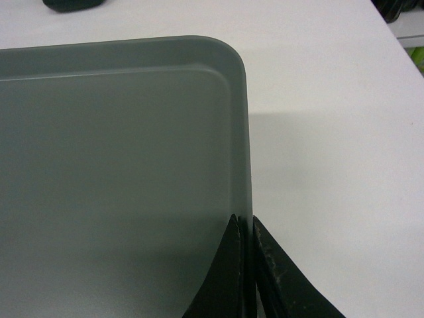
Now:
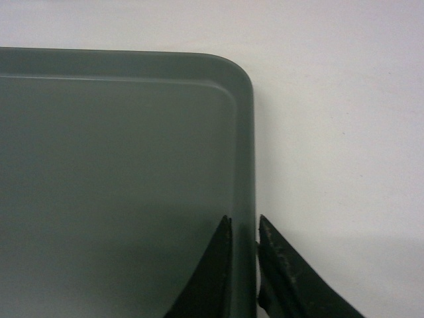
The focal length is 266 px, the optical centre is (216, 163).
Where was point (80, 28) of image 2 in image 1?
[98, 39]
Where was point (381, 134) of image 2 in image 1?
[273, 67]
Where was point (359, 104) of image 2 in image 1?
[263, 54]
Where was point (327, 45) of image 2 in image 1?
[248, 23]
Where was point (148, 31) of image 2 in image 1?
[140, 33]
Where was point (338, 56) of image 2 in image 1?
[255, 29]
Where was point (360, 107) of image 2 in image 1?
[264, 56]
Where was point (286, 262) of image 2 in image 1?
on the gripper
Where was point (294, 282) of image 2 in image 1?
on the gripper
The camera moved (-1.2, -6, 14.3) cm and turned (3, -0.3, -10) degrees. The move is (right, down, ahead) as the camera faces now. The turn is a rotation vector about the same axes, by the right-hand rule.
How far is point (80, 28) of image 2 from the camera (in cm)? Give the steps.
In image 1: (98, 39)
Lens distortion: small
With the camera's turn undone = (98, 39) rotated by (-3, 0.3, 10) degrees = (124, 38)
Parallax in x = 124 − 80 = 44 px
Pixels from centre = 124 − 216 = -92 px
Depth = (focal length × move right − pixels from centre × move ahead) ÷ parallax = (266 × (-1.2) − (-92) × 14.3) ÷ 44 = (-319.2 − (-1315.6)) ÷ 44 = 996.4 ÷ 44 = 22.6 cm
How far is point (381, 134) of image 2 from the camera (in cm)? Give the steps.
In image 1: (273, 67)
Lens distortion: small
With the camera's turn undone = (273, 67) rotated by (-3, 0.3, 10) degrees = (288, 94)
Parallax in x = 288 − 381 = -93 px
Pixels from centre = 288 − 216 = 72 px
Depth = (focal length × move right − pixels from centre × move ahead) ÷ parallax = (266 × (-1.2) − 72 × 14.3) ÷ (-93) = (-319.2 − 1029.6) ÷ (-93) = -1348.8 ÷ (-93) = 14.5 cm
